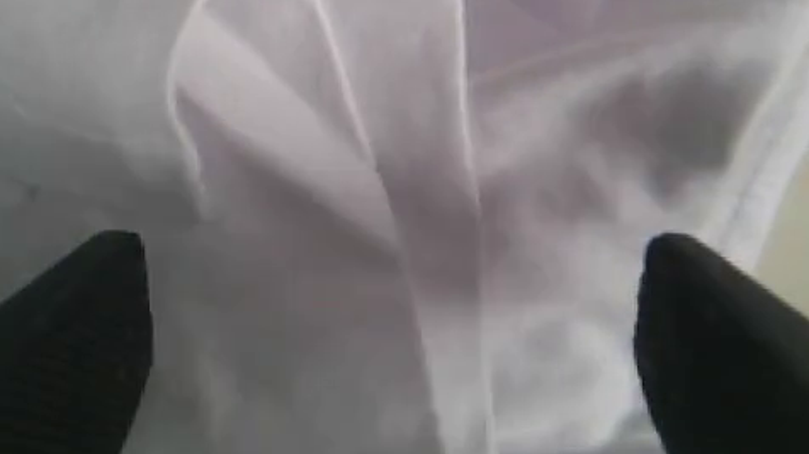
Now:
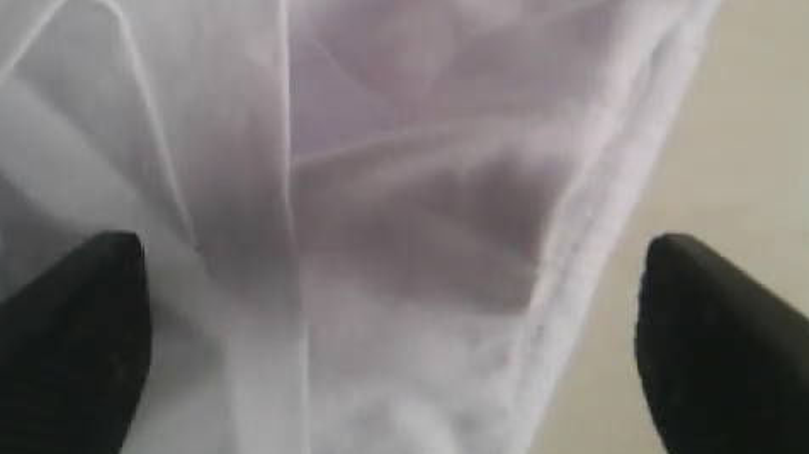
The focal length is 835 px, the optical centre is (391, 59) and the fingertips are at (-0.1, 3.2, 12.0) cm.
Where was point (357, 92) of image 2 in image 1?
[515, 16]
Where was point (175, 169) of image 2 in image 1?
[354, 92]
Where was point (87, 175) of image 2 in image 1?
[273, 102]
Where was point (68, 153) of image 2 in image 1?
[255, 81]
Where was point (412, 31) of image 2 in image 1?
out of view
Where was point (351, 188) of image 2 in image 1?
[530, 102]
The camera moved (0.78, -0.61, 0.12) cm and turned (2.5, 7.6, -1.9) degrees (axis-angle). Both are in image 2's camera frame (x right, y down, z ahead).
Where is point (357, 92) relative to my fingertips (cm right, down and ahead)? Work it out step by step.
Match in image 1: (515, 16)
Lens distortion: small
Without the rotation = (515, 16) rotated by (-2.5, -7.6, 1.9) degrees = (404, 55)
Shift in x = 404 - 357 = 47 px
Pixels from centre = 404 - 391 = 13 px
Depth = (focal length * move right - pixels from centre * move ahead) / shift = (835 * 0.78 - 13 * 0.12) / 47 = (651.3 - 1.56) / 47 = 649.74 / 47 = 13.8 cm
Right of the camera = (x - centre x) * depth / focal length = (357 - 391) * 13.8 / 835 = -0.6 cm
Down from the camera = (y - centre y) * depth / focal length = (92 - 59) * 13.8 / 835 = 0.5 cm
From the fingertips = (right, down, depth) - fingertips = (-0.6, 0.5, 13.8) - (-0.1, 3.2, 12.0) = (-0.5, -2.7, 1.8) cm
If I closed now, would that point be between the fingertips? no
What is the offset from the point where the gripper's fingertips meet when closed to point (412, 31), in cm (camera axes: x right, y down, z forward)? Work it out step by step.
Match in image 1: out of view, so can't triangulate
Depth by eye ≈ 14.1 cm
Right of the camera = (x - centre x) * depth / focal length = (412 - 391) * 14.1 / 835 = 0.4 cm
Down from the camera = (y - centre y) * depth / focal length = (31 - 59) * 14.1 / 835 = -0.5 cm
From the fingertips = (right, down, depth) - fingertips = (0.4, -0.5, 14.1) - (-0.1, 3.2, 12.0) = (0.5, -3.7, 2.1) cm
If I closed now, would that point be between the fingertips? no
